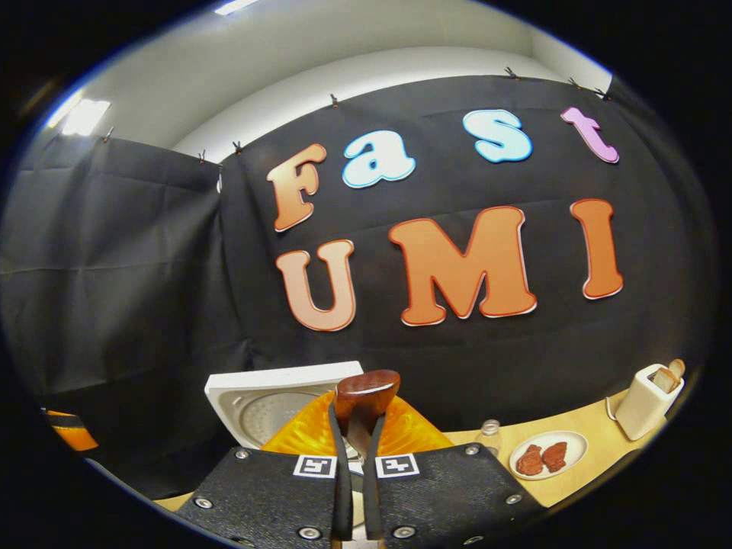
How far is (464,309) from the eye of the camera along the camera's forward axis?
1.911ft

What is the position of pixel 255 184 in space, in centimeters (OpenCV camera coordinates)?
(-44.7, -41.8, 86.6)

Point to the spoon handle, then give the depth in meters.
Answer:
(364, 397), 0.082 meters

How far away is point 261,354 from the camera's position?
2.819 feet

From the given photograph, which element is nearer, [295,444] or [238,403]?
[295,444]

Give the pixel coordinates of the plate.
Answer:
[547, 456]

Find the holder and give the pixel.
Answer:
[652,396]

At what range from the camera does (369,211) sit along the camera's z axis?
2.263 feet

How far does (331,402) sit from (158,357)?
812 millimetres

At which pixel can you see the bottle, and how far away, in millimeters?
[489, 436], 279 millimeters

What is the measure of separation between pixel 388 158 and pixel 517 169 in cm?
38.7

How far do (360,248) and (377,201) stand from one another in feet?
0.539

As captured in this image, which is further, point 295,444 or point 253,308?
point 253,308

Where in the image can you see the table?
(588,427)

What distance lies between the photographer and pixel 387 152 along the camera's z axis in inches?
26.54

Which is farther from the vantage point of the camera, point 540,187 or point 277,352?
point 277,352

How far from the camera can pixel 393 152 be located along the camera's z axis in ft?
2.191

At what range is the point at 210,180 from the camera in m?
0.914

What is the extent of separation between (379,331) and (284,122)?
105.4 centimetres

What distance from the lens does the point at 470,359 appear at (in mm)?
575

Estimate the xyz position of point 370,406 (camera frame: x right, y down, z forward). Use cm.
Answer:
(0.2, 5.9, 8.4)

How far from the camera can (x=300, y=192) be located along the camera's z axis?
2.581 ft

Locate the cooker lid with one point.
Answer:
(260, 399)
